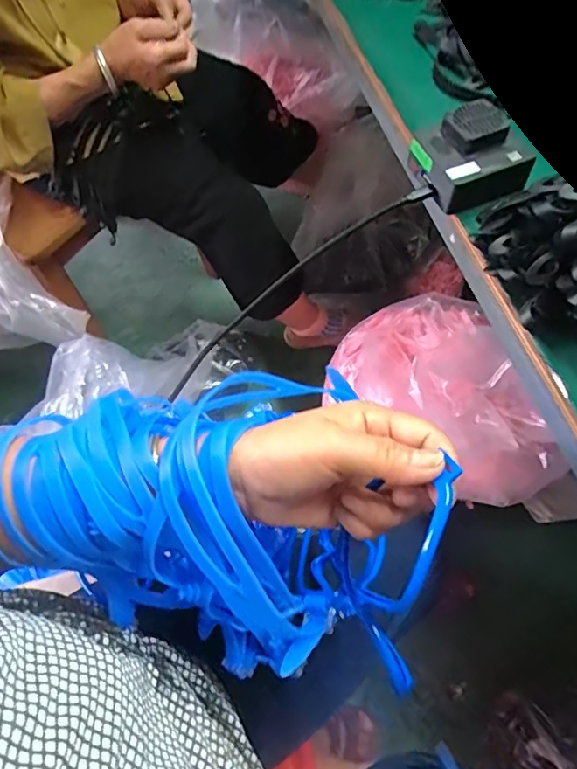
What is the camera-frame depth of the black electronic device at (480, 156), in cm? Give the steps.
Edge pixels: (444, 211), (529, 145)
True size parallel to the image plane: about 8.8 cm
Size in the image = sqrt((529 - 444)^2 + (211 - 145)^2) = 108 px
Focal length: about 510 px
Depth = focal length * true size / size in the image = 510 * 8.8 / 108 = 41.6 cm
